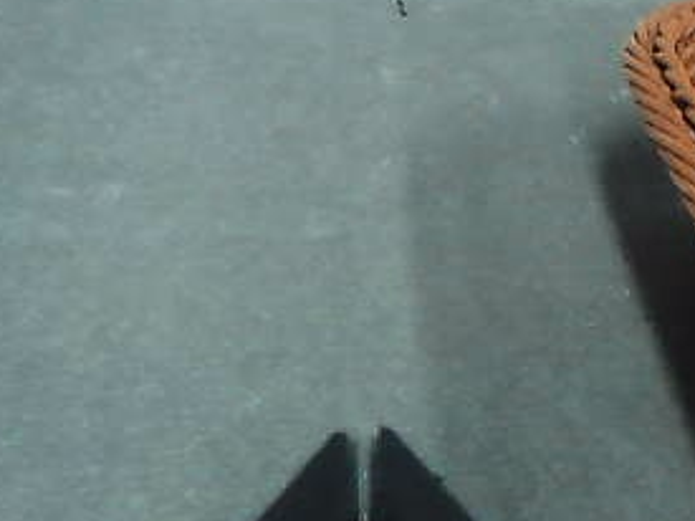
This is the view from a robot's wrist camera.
Can you tell how far pixel (519,82) is from the camera? I need it in millimeters.
Answer:
423
In the actual world, pixel (514,61) is how far from pixel (481,155)? I need it in millimeters.
Answer:
67
Distance of pixel (481,155) from the lens? I need it in millimeters.
Answer:
386
Which is further off, pixel (56,6) or pixel (251,228)?
Answer:
pixel (56,6)
